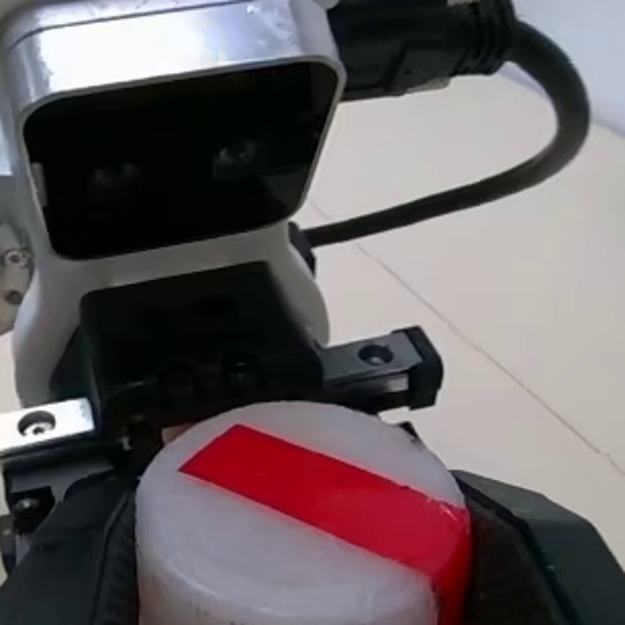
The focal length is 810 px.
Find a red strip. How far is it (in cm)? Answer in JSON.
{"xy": [419, 532], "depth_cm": 8.2}
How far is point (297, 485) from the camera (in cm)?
8.9
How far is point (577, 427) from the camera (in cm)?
41.0
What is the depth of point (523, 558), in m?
0.073
